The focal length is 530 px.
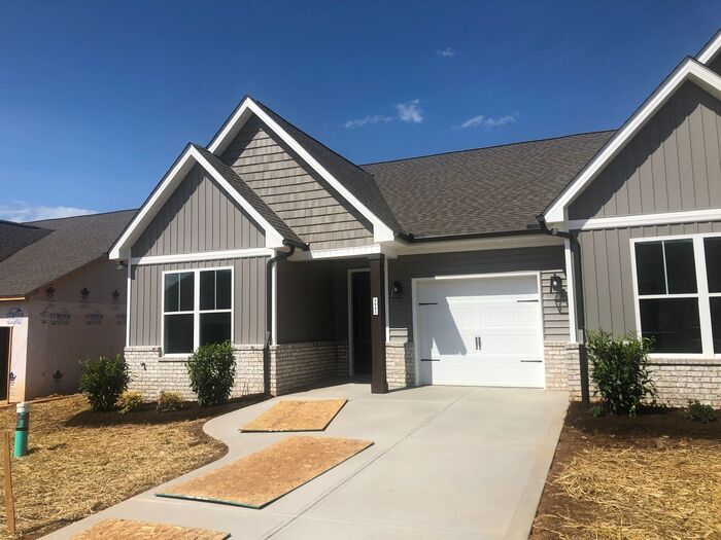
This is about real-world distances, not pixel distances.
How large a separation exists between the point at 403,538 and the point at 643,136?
814 centimetres

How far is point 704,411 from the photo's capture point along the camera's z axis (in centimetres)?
763

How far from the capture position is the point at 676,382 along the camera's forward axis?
8.72 metres

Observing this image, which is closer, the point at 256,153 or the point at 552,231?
the point at 552,231

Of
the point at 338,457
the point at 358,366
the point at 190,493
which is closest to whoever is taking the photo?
the point at 190,493

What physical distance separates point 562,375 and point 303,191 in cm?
713

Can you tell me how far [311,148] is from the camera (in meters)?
13.3

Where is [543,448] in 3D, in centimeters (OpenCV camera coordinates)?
(232, 228, 676)

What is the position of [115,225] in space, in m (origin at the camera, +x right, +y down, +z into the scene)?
(-9.57, -1.73, 20.83)

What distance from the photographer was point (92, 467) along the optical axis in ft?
23.9

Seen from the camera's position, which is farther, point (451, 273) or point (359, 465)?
point (451, 273)

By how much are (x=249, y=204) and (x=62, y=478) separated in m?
6.74

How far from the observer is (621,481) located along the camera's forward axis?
550cm

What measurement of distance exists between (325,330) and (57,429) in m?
6.39

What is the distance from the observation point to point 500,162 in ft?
50.3

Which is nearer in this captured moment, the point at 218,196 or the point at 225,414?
the point at 225,414

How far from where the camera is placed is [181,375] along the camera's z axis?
489 inches

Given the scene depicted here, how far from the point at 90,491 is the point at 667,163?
1000cm

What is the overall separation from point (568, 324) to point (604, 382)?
113 inches

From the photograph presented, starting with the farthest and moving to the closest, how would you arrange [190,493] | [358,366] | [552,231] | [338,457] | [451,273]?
[358,366]
[451,273]
[552,231]
[338,457]
[190,493]

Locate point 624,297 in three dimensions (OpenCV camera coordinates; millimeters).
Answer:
(4588, 483, 9242)

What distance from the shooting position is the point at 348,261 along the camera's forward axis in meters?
14.6

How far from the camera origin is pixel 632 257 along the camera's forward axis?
30.4ft
